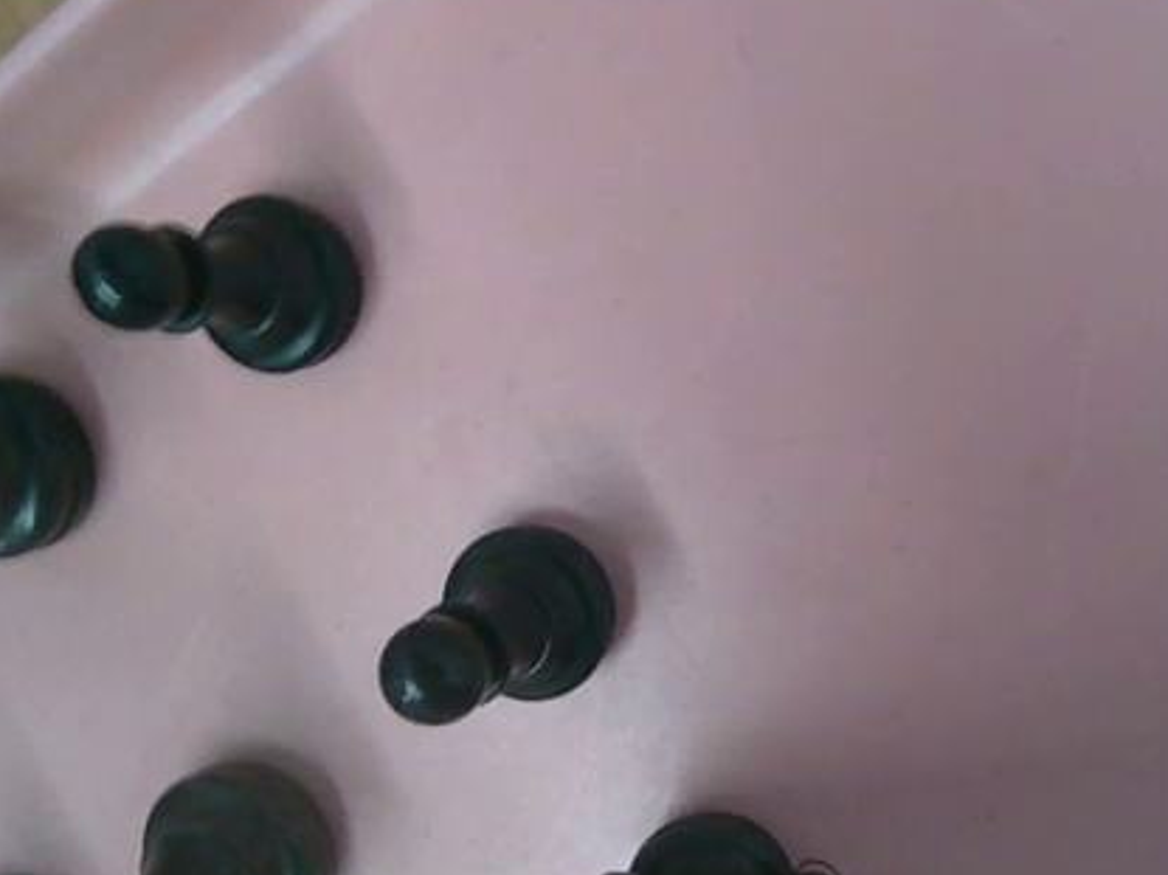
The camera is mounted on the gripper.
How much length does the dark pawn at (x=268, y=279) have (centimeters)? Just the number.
2.3
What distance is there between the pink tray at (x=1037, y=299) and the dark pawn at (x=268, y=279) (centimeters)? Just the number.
6.3
